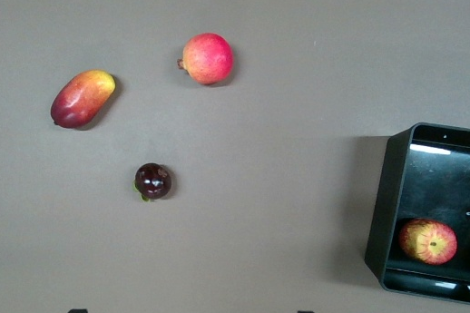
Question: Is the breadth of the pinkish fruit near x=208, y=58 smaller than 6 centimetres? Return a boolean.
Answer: false

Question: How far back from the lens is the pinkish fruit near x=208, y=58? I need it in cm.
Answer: 52.6 centimetres

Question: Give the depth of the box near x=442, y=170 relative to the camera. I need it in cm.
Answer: 57.4 centimetres

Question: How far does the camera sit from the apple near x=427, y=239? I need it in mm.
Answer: 523 millimetres

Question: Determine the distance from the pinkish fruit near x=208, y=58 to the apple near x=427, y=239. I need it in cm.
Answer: 42.7 centimetres

